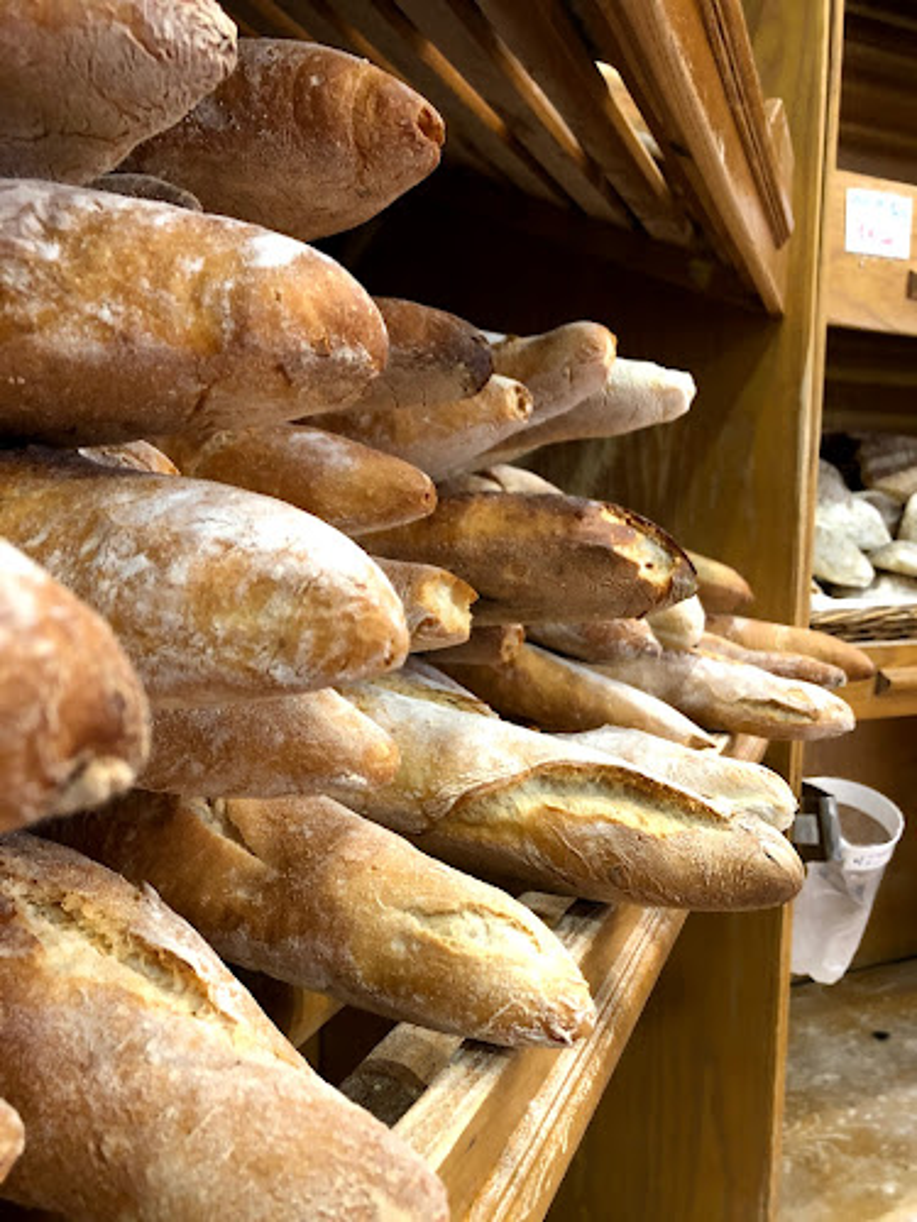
Would you say the white plastic container at (842, 888) or the flour-dusted loaf at (348, 912) is farther from the camera?

white plastic container

How long do you think the white plastic container at (842, 888) is? Measure in cm. Number only.

20

